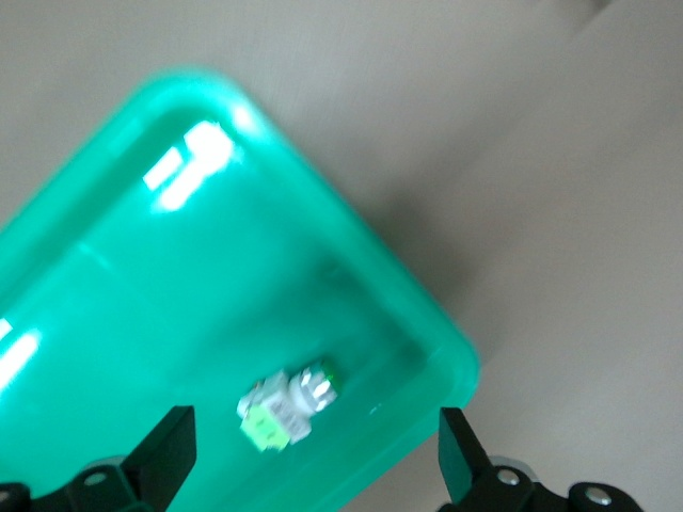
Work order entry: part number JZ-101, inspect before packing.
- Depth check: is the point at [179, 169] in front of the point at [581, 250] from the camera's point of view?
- yes
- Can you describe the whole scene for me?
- A shiny green tray with rounded corners sits on a plain greyish surface, partly out of view on the left. A small white, light green and silvery part lies inside it near one corner. Two black gripper fingers reach in from the bottom edge of the photo.
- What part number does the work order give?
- The work order gives part number JZ-101.
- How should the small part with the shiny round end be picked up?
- Gently, by its pale body.
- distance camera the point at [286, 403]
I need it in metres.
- The distance from the camera to the point at [286, 403] comes out to 0.262 m.
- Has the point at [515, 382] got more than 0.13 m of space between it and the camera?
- yes
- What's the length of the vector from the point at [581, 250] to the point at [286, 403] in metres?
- The distance of the point at [581, 250] from the point at [286, 403] is about 0.221 m.
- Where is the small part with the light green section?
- It is lying in the green tray.
